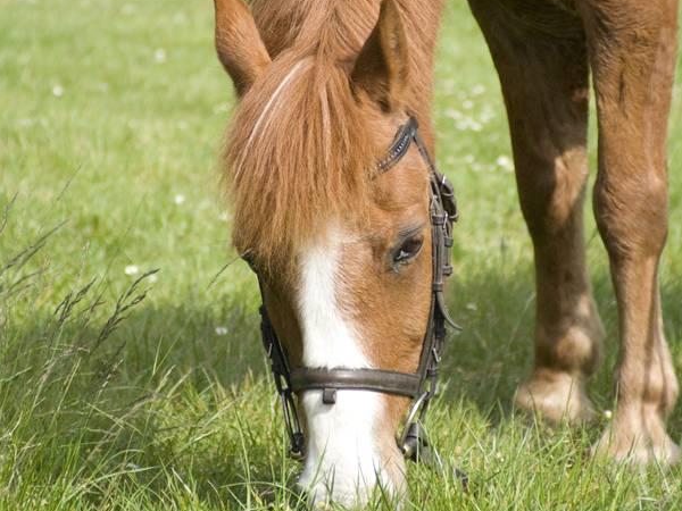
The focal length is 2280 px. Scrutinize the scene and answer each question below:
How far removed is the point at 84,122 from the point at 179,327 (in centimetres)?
590

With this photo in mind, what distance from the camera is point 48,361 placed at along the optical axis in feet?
19.6

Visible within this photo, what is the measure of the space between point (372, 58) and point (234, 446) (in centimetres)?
176

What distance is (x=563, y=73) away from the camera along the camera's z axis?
8233 mm

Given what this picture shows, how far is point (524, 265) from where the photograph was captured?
10751mm

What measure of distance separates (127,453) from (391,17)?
6.02ft

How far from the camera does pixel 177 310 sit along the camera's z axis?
898 centimetres

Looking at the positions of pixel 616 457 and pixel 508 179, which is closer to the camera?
pixel 616 457

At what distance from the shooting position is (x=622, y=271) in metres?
7.24

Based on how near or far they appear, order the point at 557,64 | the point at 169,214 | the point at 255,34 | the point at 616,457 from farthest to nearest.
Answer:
the point at 169,214, the point at 557,64, the point at 616,457, the point at 255,34

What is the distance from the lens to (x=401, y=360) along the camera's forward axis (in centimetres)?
537

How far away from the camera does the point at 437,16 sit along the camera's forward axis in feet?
19.8

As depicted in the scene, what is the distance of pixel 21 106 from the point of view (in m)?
15.2

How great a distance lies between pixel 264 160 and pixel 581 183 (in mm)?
3738

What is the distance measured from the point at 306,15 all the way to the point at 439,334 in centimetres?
87

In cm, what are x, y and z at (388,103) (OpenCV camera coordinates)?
(11, -36, 534)

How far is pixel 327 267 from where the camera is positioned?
4.97m

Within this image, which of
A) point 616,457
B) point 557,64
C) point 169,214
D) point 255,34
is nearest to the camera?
point 255,34

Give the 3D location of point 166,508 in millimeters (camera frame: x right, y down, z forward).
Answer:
(-426, 617, 5576)

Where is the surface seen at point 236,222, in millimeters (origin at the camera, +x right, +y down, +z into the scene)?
(-232, -75, 5082)

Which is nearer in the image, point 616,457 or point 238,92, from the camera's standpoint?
point 238,92

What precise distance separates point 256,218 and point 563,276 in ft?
11.7

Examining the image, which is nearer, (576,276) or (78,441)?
(78,441)
